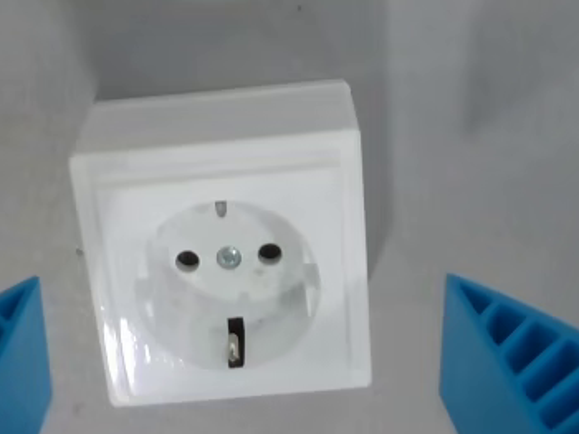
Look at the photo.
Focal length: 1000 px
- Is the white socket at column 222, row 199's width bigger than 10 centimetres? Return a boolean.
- False
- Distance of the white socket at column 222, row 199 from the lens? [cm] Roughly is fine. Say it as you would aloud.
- Twenty-one centimetres.
